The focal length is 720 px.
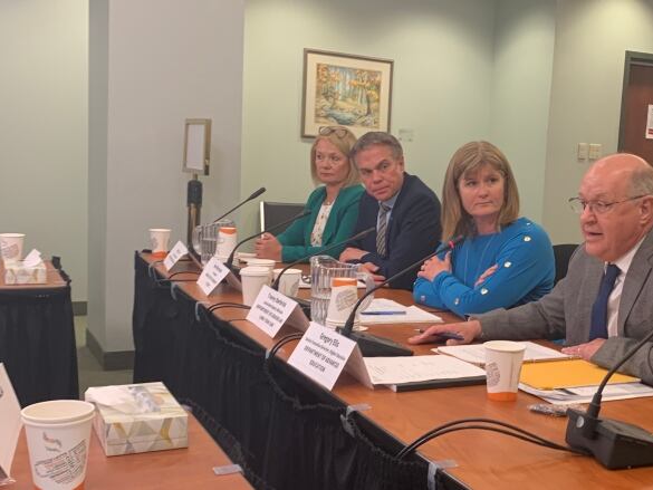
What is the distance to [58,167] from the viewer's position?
5.04 meters

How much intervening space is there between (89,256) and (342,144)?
1910 millimetres

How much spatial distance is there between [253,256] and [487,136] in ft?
11.2

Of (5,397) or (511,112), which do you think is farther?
(511,112)

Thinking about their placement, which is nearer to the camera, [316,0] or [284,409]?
[284,409]

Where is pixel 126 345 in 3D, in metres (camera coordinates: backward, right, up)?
(-4.04, -1.13, -0.57)

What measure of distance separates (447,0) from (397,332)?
449cm

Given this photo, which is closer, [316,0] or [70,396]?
[70,396]

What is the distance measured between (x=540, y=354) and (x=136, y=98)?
2.91 m

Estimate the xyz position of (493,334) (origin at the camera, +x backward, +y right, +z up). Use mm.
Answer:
(-1884, 435, -232)

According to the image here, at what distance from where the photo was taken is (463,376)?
4.84 ft

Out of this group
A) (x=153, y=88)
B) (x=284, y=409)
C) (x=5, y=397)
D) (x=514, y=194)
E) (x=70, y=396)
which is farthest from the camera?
(x=153, y=88)

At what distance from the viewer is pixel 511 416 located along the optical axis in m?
1.27

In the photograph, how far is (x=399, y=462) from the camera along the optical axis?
114 cm

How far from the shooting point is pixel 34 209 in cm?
501

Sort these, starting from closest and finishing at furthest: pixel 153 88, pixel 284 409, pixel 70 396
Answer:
pixel 284 409, pixel 70 396, pixel 153 88

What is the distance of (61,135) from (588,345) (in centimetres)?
426

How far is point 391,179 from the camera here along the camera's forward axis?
292 cm

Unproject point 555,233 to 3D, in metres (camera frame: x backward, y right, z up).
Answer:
(-5.65, 1.78, 0.09)

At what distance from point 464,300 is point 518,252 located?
0.68ft

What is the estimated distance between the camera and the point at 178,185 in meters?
4.08

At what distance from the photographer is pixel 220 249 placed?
2.77 m

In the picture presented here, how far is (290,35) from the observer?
528cm
